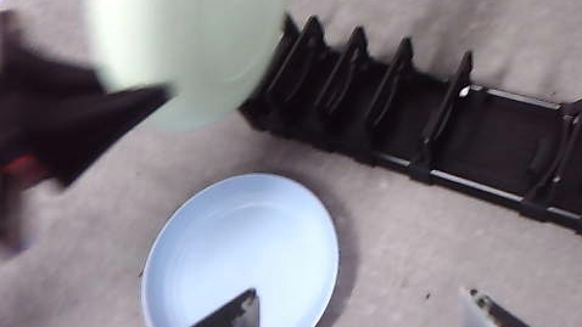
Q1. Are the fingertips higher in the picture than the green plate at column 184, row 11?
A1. No

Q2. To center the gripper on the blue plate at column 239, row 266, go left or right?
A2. Left

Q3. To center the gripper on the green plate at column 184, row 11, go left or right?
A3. Left

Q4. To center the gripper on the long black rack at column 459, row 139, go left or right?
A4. Right

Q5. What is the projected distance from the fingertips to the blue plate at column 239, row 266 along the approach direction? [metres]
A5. 0.372 m

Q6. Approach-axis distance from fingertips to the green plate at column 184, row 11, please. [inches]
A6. 10.6 in

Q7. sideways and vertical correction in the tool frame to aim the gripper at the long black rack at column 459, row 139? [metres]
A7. Right 0.089 m, down 0.070 m

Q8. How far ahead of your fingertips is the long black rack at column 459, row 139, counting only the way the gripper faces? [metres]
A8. 0.410 m

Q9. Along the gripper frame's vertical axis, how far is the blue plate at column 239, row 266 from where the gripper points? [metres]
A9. Down 0.191 m

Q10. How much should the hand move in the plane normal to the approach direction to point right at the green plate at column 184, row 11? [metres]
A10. Left 0.122 m, up 0.056 m

